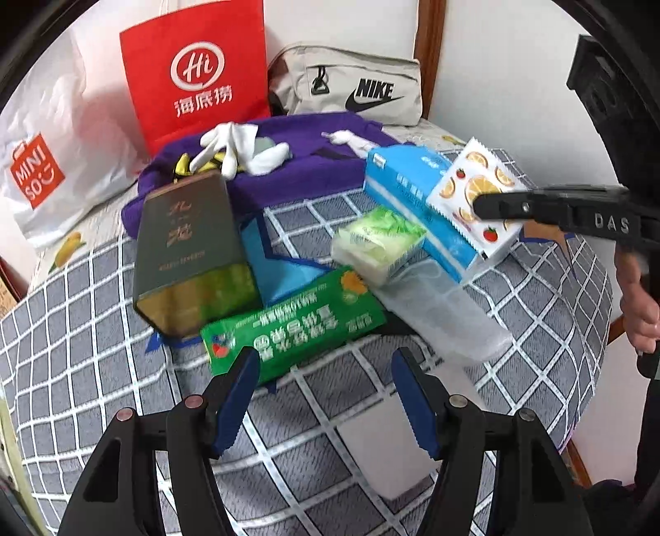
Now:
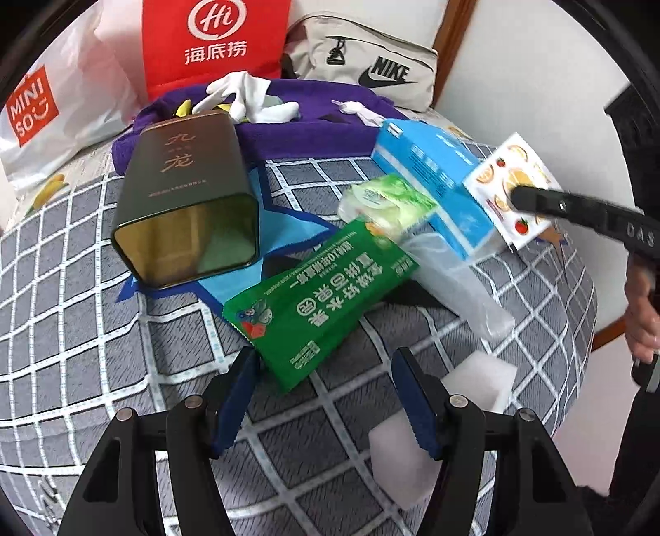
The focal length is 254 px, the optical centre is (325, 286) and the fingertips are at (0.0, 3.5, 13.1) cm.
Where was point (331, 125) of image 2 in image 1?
[320, 164]
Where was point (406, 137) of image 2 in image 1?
[390, 167]
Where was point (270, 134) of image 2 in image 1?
[264, 182]
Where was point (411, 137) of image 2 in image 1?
[395, 165]
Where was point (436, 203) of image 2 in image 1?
[425, 229]
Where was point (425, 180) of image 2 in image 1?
[413, 207]
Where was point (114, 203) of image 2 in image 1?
[132, 264]
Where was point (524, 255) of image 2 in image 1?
[525, 261]
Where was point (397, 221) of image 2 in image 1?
[384, 257]
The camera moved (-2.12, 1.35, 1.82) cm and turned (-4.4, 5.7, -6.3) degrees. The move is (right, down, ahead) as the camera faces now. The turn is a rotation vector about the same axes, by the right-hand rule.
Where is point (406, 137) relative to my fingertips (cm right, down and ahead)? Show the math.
Same point in image 1: (390, 167)
Lens distortion: too large to triangulate
Estimated depth ≈ 19.8 cm
Right of the camera ≈ 7.5 cm
Down from the camera ≈ -13.9 cm
From the fingertips = (right, down, depth) - fingertips = (7.5, -13.9, 19.8) - (0.0, 3.5, 13.1) = (7.5, -17.4, 6.7) cm
Between the fingers? no
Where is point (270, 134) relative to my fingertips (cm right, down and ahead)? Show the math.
Same point in image 1: (264, 182)
Lens distortion: too large to triangulate
Estimated depth ≈ 19.6 cm
Right of the camera ≈ -5.0 cm
Down from the camera ≈ -13.8 cm
From the fingertips = (right, down, depth) - fingertips = (-5.0, -13.8, 19.6) - (0.0, 3.5, 13.1) = (-5.0, -17.3, 6.5) cm
Between the fingers? no
